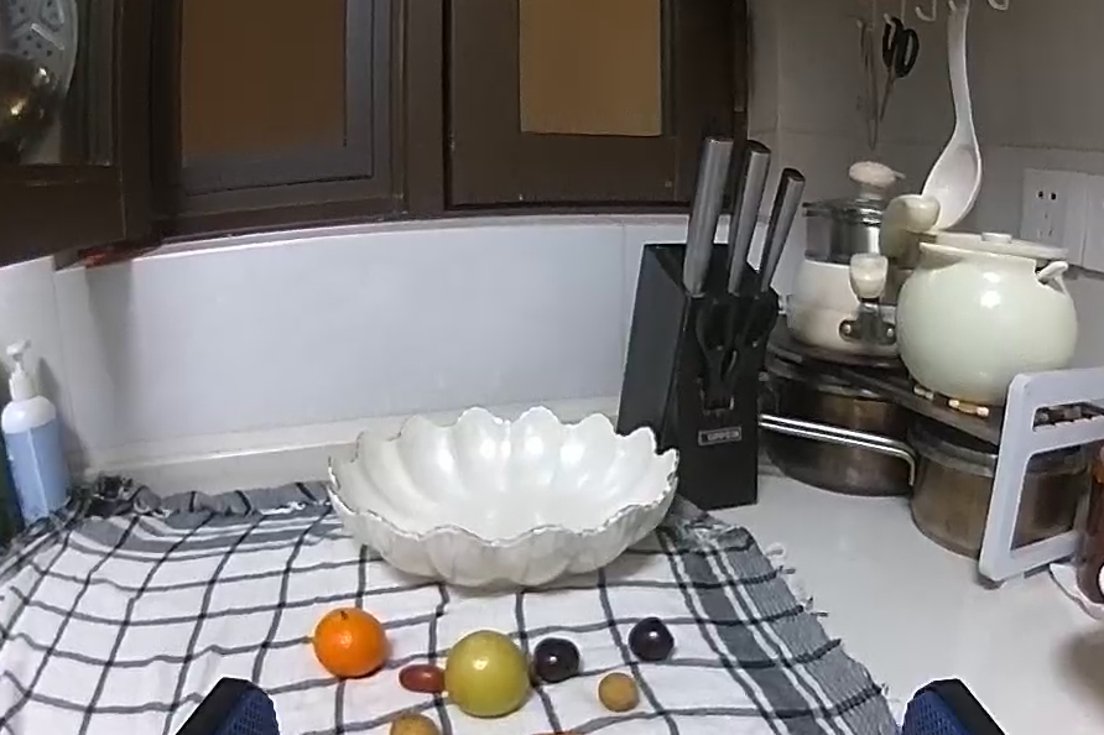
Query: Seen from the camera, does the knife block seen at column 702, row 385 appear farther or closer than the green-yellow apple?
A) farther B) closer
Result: A)
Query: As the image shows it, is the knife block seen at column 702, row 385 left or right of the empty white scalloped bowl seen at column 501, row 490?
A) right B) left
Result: A)
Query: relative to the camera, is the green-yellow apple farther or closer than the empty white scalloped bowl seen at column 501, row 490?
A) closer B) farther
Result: A)
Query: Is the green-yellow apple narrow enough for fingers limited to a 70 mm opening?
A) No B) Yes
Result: B)
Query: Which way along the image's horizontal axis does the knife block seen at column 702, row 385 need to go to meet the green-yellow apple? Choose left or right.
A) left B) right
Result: A)
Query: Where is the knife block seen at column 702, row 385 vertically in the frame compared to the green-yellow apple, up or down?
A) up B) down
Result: A)
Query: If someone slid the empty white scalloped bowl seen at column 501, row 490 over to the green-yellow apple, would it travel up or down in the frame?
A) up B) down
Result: B)
